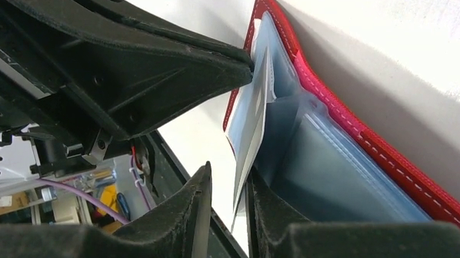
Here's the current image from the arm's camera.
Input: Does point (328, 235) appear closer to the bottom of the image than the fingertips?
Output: yes
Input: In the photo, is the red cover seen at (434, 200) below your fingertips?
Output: yes
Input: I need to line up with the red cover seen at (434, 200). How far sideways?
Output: right 68 mm
